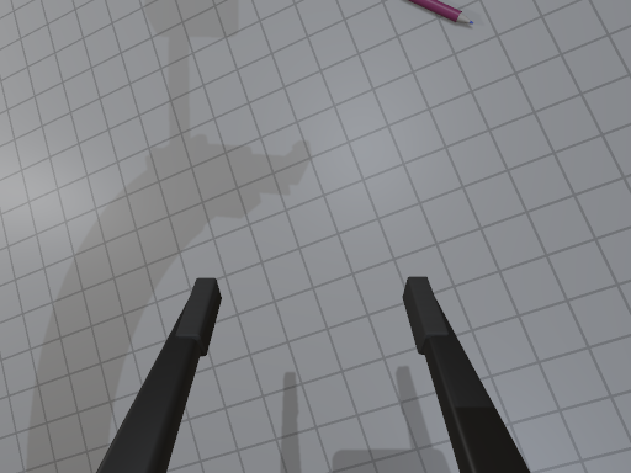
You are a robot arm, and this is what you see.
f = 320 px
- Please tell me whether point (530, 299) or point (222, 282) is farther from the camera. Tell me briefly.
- Between point (530, 299) and point (222, 282), the greater distance from the camera belongs to point (222, 282).
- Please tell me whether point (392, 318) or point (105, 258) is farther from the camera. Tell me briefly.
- Between point (392, 318) and point (105, 258), the greater distance from the camera belongs to point (105, 258).
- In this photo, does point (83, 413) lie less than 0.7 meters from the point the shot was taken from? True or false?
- True.
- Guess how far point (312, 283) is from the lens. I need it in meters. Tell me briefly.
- The z-distance from the camera to point (312, 283) is 0.272 meters.
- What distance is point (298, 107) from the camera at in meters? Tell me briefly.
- Along the camera's viewing axis, point (298, 107) is 0.287 meters out.
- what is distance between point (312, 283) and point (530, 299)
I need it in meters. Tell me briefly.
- A straight line from point (312, 283) to point (530, 299) would be 0.166 meters long.
